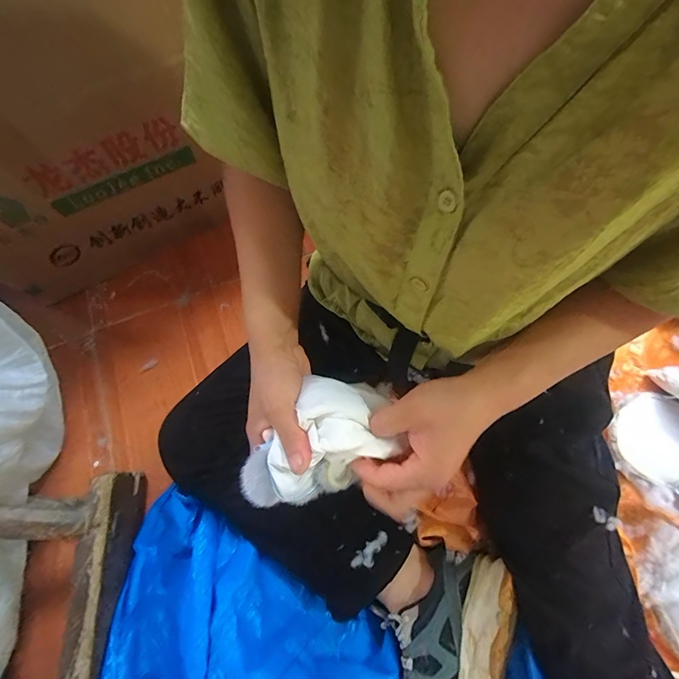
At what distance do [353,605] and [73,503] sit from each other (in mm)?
440

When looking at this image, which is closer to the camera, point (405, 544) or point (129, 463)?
point (405, 544)

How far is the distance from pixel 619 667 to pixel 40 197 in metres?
0.91

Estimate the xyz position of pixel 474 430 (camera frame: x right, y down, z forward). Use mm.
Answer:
(107, 72, 284)

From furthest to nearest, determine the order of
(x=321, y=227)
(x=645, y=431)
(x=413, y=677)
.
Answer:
(x=645, y=431)
(x=413, y=677)
(x=321, y=227)

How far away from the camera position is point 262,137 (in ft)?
0.88

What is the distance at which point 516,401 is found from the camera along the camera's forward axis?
294 millimetres

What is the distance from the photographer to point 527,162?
0.613 feet

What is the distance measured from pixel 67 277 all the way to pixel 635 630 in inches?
37.66

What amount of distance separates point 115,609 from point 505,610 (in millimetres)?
478

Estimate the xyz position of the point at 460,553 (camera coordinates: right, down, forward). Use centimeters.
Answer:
(15.9, 28.1, 47.0)

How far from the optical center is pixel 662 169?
162mm

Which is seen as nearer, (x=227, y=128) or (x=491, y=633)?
(x=227, y=128)

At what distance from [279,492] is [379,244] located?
0.702 feet

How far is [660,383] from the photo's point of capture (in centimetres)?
56.4

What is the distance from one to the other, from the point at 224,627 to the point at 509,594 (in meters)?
0.34

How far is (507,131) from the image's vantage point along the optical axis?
0.598 feet

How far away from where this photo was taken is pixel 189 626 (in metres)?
0.45

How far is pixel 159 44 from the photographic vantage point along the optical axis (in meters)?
0.44

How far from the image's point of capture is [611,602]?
0.39 meters

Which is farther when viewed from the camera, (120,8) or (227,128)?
(120,8)

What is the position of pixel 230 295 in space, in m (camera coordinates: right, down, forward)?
(-0.208, -0.083, 0.684)

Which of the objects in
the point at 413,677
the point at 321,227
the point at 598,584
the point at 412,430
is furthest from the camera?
the point at 413,677
